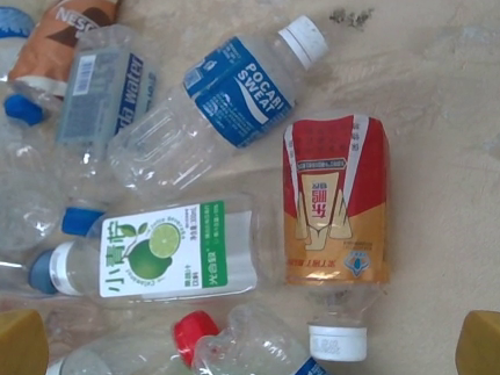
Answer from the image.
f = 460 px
> To place the lime-labelled bottle seen at (158, 250) at the red-and-gold bottle seen at (334, 199), which direction across the image would it travel, left or right?
right
> To bring the red-and-gold bottle seen at (334, 199) over to the blue Pocari Sweat bottle seen at (233, 99), does the robot need to move it down or up in the image?
up
> If the blue Pocari Sweat bottle seen at (233, 99) were picked up and set down at the red-and-gold bottle seen at (334, 199), which way would it have moved across the image: left or right?
right
> Is the red-and-gold bottle seen at (334, 199) too wide for the jaws at an opening of 9 cm? Return a boolean.
False
> is the blue Pocari Sweat bottle seen at (233, 99) too wide for a gripper opening of 13 cm? Return a boolean.
False
